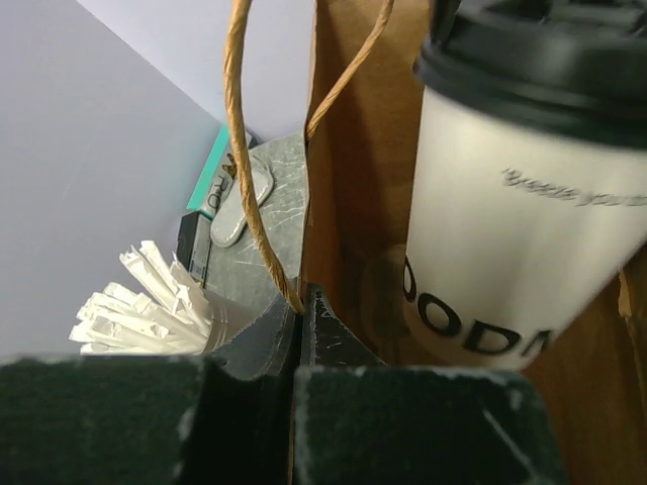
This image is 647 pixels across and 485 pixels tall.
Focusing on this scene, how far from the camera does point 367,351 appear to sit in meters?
0.084

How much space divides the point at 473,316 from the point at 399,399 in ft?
0.370

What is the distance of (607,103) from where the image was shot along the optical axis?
79 millimetres

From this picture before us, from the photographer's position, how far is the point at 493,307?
0.420 ft

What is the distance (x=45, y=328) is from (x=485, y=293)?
0.599 metres

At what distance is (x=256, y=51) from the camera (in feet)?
2.014

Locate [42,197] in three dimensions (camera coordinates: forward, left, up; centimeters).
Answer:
(53.9, 38.5, 6.5)

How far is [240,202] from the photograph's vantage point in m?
0.689

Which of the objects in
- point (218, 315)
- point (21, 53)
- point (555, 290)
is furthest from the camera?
point (21, 53)

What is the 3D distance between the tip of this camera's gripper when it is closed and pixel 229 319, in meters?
0.286

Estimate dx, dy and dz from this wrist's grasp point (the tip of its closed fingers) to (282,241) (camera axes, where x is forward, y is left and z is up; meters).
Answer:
(0.464, 0.055, 0.022)

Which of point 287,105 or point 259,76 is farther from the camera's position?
point 287,105

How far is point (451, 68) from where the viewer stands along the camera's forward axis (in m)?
0.099

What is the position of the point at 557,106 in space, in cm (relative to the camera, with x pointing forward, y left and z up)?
(8.2, -4.9, 2.9)

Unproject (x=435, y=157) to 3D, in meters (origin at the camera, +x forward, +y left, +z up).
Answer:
(0.118, -0.034, 0.026)

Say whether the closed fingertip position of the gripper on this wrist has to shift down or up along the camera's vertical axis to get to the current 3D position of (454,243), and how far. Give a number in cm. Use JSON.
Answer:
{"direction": "up", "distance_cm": 1.8}

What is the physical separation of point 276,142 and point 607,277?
666 millimetres

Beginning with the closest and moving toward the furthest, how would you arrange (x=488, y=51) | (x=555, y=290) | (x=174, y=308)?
1. (x=488, y=51)
2. (x=555, y=290)
3. (x=174, y=308)

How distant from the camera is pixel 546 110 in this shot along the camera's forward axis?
8.3cm

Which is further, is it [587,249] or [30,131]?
[30,131]

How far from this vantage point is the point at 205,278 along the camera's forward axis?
2.239 ft

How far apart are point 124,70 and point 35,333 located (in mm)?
422

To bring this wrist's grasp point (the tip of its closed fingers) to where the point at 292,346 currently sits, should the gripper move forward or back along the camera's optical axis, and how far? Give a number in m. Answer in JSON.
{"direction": "back", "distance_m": 0.061}

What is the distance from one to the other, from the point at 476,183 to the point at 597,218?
1.18 inches

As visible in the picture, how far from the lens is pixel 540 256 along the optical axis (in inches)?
4.26

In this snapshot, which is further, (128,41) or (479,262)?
(128,41)
